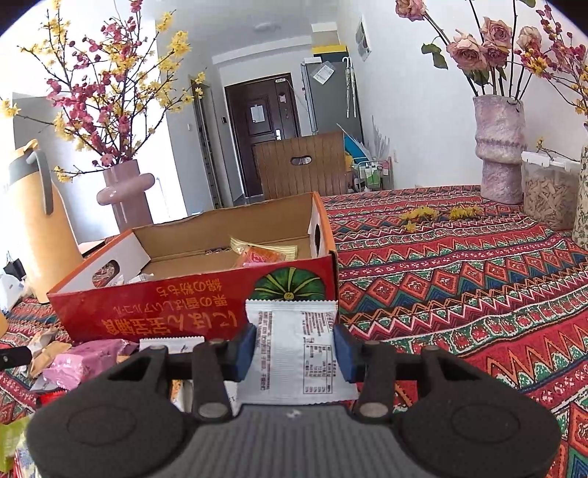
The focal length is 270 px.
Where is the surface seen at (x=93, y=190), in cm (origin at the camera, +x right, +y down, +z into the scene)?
(-249.4, -92.9, 261.7)

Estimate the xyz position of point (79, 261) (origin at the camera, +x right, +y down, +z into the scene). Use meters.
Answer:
(-0.438, -0.008, 0.429)

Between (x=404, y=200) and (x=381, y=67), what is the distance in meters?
1.59

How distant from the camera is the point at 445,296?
0.771ft

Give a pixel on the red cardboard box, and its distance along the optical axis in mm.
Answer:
(183, 309), 215 mm

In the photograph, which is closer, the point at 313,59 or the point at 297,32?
the point at 313,59

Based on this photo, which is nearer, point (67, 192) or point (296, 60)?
point (67, 192)

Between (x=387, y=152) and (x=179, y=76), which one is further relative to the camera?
(x=179, y=76)

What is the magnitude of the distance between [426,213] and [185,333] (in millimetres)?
398

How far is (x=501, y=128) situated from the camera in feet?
1.26

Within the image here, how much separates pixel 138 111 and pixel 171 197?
8.194 ft

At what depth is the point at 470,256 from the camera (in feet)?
0.94

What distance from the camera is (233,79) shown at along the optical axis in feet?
12.05

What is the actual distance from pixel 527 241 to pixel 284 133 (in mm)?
4709

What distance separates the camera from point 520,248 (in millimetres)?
282

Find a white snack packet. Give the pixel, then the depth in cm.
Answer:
(294, 349), 12.1 cm

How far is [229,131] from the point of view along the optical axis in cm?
408.2

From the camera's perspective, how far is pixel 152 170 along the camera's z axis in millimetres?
2563

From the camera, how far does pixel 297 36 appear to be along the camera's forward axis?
3155 mm

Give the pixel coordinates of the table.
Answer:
(459,279)
